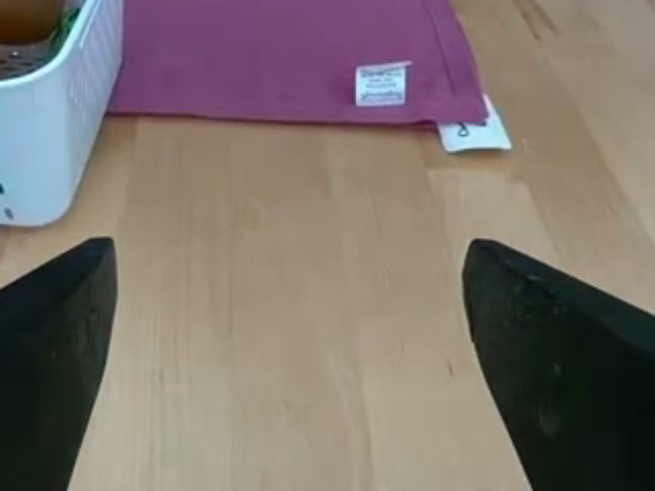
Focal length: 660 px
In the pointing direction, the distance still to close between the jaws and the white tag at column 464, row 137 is 211 millimeters.
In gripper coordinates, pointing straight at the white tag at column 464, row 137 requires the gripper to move down.
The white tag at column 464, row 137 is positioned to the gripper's right.
